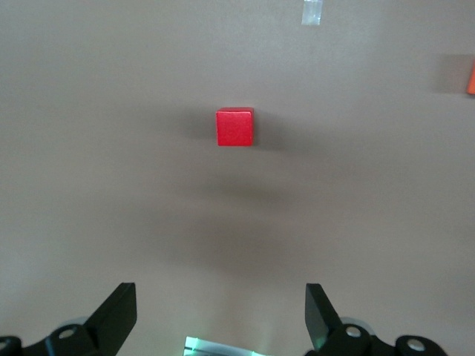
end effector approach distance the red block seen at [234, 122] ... 24 centimetres
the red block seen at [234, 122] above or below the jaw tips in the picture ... above
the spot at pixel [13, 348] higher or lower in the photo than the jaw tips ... lower
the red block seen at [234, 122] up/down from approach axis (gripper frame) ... up: 12 centimetres
